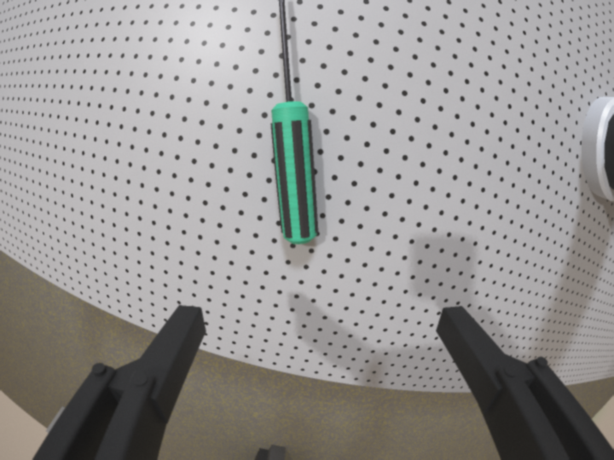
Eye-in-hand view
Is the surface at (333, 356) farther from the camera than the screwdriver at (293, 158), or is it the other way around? The more distant is the surface at (333, 356).
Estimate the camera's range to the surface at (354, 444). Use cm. I'd estimate 137.1 centimetres.
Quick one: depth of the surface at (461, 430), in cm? About 135.9 centimetres.
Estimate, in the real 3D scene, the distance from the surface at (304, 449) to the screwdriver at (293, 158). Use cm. About 190.8 centimetres, straight-line.
